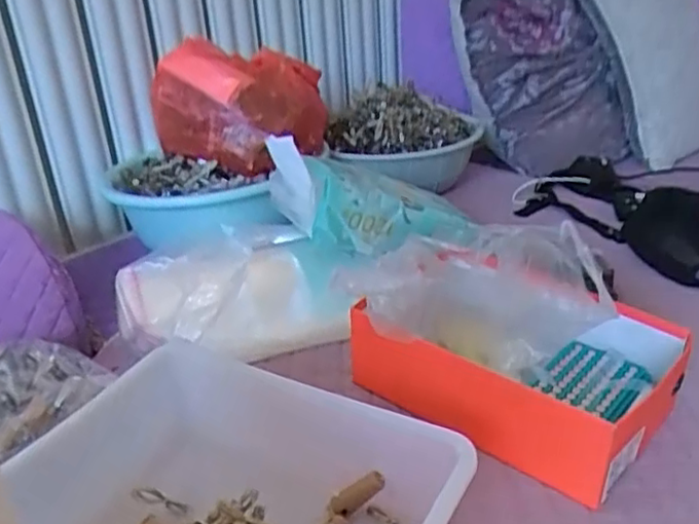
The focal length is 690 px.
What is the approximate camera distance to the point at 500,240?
2.515 feet

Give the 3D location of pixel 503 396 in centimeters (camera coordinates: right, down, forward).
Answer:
(14.2, 12.4, 63.1)

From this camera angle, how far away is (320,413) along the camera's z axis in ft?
2.02

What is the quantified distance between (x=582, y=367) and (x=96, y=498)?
499 millimetres

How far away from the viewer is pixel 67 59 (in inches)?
43.05

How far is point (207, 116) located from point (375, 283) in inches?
20.01

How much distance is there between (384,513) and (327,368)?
0.23 m

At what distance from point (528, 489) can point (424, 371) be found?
5.91 inches

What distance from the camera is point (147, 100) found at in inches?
46.22

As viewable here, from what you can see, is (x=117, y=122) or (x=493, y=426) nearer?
(x=493, y=426)

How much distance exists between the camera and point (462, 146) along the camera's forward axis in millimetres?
1134

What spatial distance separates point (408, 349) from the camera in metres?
0.69

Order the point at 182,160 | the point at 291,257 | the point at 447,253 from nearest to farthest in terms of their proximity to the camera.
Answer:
the point at 447,253
the point at 291,257
the point at 182,160

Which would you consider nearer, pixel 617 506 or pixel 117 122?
pixel 617 506

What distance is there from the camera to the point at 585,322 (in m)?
0.64

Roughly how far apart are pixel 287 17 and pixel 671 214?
845 millimetres

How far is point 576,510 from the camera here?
0.60m

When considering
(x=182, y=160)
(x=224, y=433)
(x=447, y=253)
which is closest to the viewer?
(x=224, y=433)

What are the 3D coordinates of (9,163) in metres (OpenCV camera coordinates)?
(-0.511, -0.148, 1.065)

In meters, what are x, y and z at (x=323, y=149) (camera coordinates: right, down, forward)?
(-0.041, -0.179, 1.099)

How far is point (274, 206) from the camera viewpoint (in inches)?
36.41

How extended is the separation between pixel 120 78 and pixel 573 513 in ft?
3.15

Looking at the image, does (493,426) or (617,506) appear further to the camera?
(493,426)
